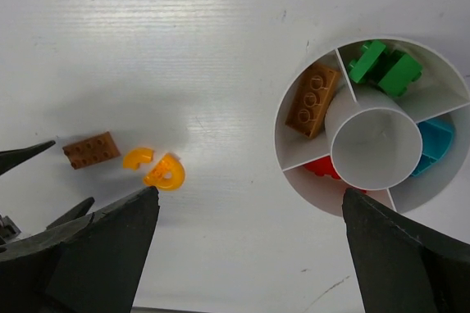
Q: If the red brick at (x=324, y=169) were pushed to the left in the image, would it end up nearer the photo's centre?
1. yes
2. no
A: 1. yes
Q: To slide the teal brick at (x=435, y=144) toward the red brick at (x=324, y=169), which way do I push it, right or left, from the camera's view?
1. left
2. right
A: 1. left
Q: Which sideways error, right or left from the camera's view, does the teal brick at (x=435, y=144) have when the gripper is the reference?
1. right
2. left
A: 1. right
